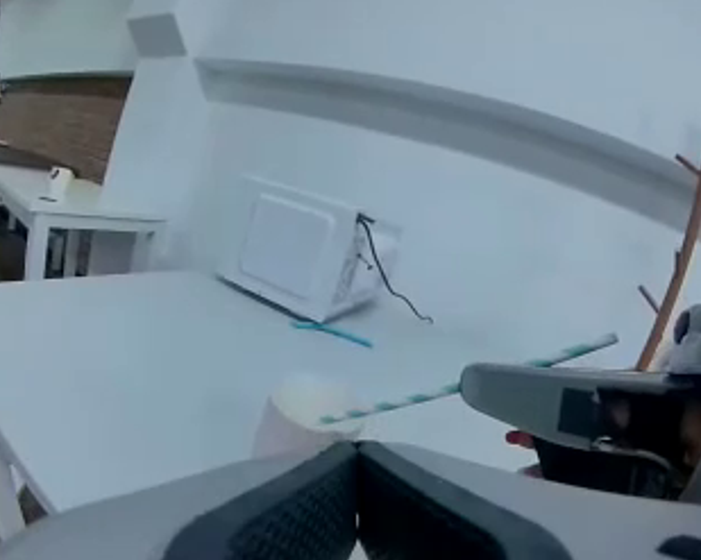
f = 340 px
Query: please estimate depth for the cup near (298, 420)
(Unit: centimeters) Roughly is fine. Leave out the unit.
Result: 24
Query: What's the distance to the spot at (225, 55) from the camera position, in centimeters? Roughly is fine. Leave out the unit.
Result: 126
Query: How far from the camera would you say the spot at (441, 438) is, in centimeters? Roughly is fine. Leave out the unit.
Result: 43
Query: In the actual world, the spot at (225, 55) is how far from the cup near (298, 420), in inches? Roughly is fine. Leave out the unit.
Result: 61
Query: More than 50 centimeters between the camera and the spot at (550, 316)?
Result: Yes.
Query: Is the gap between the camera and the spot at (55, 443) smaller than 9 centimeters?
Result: No.
